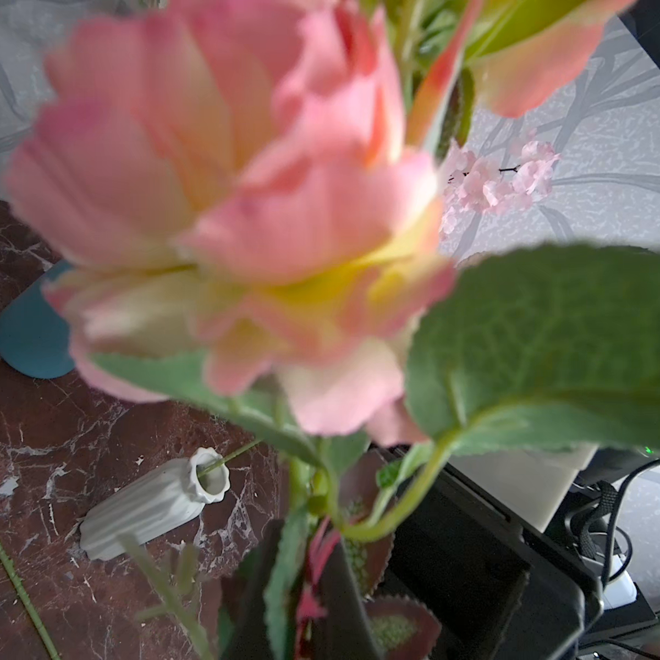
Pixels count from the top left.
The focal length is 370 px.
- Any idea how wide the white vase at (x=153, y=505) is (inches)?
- 2.3 in
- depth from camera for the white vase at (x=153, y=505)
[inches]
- 14.4 in
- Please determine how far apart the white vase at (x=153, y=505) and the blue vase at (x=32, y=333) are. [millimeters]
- 226 mm
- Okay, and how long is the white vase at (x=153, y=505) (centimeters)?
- 18.5 cm
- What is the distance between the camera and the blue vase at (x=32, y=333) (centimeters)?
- 41.2 cm
